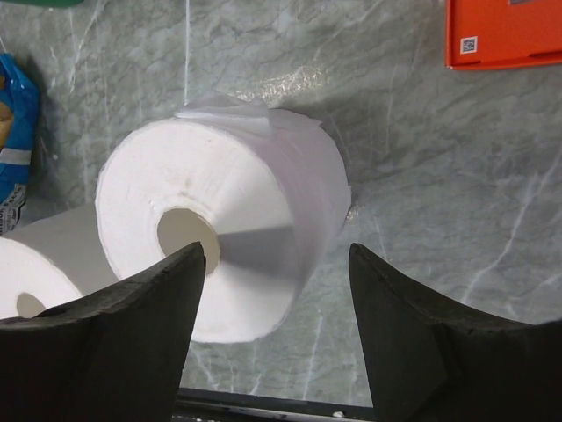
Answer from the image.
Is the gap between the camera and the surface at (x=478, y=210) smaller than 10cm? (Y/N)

N.

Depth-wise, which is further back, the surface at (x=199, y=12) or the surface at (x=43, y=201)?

surface at (x=43, y=201)

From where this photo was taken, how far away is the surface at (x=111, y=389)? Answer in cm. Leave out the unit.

7.4

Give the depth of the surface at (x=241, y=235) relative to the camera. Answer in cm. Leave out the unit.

14.4

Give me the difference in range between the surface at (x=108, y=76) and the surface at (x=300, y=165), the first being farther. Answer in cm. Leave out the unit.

11.1

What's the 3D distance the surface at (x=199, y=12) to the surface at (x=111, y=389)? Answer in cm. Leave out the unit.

22.8

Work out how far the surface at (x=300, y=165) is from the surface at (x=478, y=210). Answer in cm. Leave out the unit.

12.0

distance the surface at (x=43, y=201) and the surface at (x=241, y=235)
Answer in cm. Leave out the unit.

29.9

